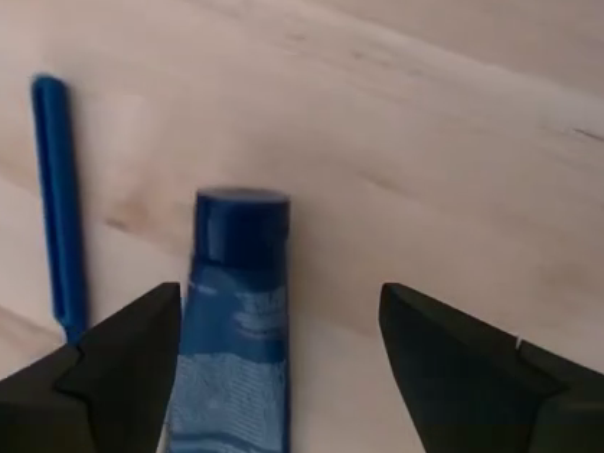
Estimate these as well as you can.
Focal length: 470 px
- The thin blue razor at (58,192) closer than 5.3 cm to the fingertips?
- No.
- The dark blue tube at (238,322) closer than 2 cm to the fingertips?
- No.
